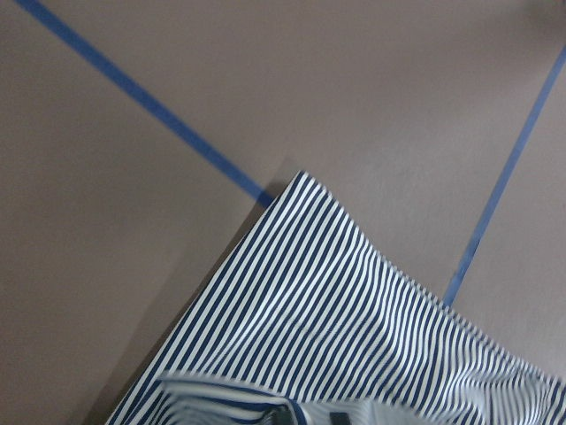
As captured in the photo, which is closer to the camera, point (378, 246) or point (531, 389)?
point (378, 246)

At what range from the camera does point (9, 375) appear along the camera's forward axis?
0.738ft

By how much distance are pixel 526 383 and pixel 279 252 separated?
0.244m

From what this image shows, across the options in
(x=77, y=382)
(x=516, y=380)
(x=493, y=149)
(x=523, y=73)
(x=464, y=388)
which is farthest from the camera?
(x=523, y=73)

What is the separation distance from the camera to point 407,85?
0.352 meters

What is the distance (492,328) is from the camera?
343 mm

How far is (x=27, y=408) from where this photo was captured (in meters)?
0.226

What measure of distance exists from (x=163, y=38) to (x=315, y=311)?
0.217 meters

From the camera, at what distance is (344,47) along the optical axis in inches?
13.25

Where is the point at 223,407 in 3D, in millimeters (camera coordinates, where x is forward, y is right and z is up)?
(254, -37, -119)

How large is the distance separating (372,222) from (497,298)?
133 mm

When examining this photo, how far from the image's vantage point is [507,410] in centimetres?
32.6

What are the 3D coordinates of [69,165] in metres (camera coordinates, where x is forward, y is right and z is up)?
(0.253, -0.131, 0.031)

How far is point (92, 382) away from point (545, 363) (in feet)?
1.179

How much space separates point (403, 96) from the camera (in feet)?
1.147

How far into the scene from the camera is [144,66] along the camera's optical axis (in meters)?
0.278

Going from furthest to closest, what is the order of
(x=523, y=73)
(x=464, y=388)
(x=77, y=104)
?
(x=523, y=73) > (x=464, y=388) > (x=77, y=104)

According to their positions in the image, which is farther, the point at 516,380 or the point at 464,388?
the point at 516,380

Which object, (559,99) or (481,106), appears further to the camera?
(559,99)

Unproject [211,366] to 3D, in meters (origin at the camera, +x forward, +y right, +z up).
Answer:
(0.259, -0.045, -0.095)

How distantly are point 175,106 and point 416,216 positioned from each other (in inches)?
7.99

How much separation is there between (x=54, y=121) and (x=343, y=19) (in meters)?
0.234

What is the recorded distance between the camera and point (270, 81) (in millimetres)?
308
